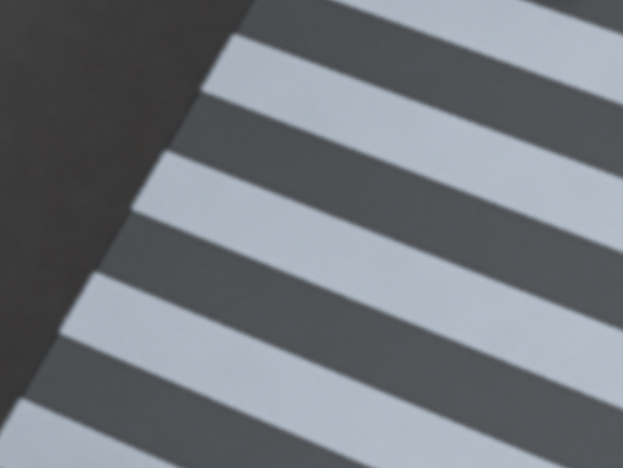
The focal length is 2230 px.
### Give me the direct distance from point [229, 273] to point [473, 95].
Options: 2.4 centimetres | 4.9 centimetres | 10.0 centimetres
10.0 centimetres

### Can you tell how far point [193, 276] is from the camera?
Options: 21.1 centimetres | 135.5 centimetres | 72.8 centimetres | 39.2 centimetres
72.8 centimetres

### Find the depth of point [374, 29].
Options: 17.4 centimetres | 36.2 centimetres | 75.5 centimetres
75.5 centimetres

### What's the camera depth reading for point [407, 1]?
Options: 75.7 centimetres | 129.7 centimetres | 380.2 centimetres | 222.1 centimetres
75.7 centimetres

